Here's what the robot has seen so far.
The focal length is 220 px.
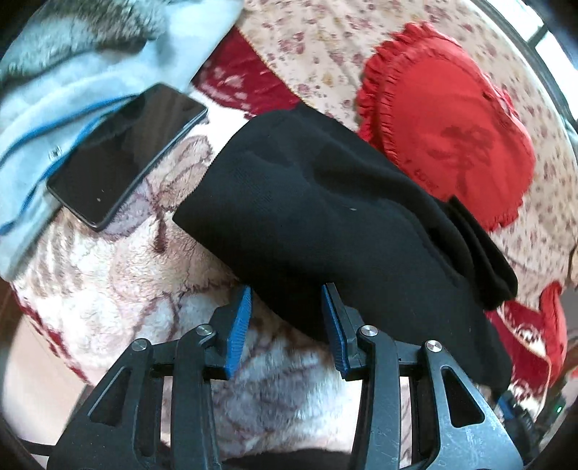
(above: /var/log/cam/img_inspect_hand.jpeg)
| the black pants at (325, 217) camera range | 14.2 centimeters |
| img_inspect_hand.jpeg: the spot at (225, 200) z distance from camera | 11.8 centimeters |
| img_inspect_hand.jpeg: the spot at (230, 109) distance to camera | 22.5 centimeters |
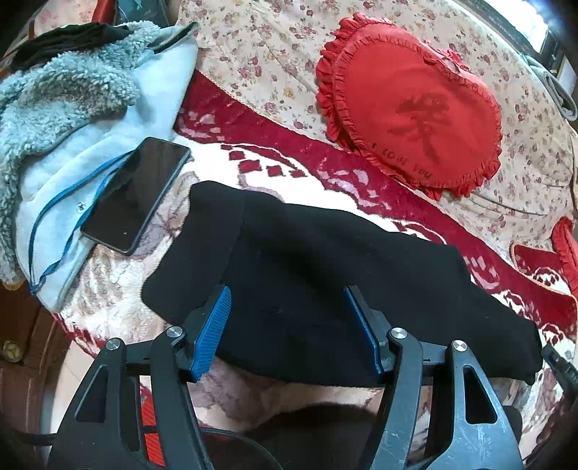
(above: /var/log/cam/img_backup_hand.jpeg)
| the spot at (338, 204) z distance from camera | 24.3 centimeters |
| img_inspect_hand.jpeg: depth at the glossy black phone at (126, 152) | 13.6 centimeters |
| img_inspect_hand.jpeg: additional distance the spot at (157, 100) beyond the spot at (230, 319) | 7.8 centimeters |
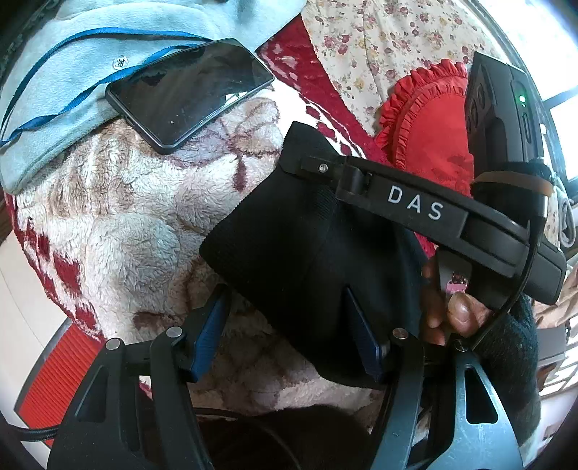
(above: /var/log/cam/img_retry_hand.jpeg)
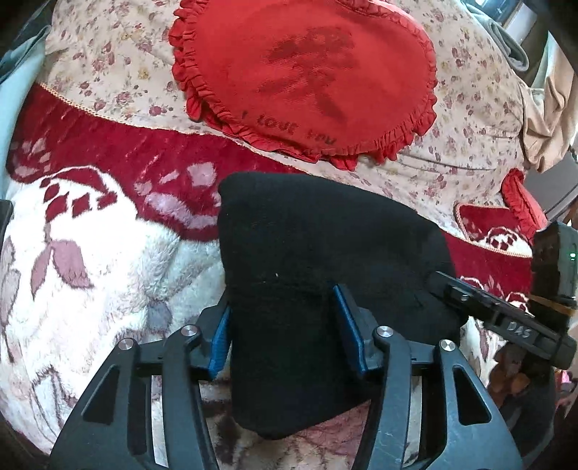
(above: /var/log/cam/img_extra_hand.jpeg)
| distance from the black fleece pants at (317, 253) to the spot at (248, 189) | 5.1 centimeters |
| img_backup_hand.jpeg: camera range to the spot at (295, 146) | 31.7 centimeters |
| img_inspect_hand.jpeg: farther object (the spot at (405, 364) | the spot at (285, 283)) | the spot at (285, 283) |
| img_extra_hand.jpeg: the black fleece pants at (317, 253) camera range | 11.9 centimeters |
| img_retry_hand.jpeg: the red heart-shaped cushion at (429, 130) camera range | 31.0 centimeters |
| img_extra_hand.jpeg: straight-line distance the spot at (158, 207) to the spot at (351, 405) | 17.6 centimeters |
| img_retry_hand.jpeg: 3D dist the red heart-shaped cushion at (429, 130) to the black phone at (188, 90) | 38.9 centimeters |
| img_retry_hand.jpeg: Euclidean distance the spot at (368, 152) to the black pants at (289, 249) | 23.7 centimeters |
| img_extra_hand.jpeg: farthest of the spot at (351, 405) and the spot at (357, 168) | the spot at (357, 168) |
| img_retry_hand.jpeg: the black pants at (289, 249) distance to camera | 11.2 centimeters |
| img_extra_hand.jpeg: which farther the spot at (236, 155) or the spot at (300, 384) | the spot at (236, 155) |
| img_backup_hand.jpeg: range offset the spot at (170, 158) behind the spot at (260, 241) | 7.0 centimeters |
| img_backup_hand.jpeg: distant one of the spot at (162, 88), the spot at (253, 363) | the spot at (162, 88) |
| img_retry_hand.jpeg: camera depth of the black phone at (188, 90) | 12.9 centimeters |
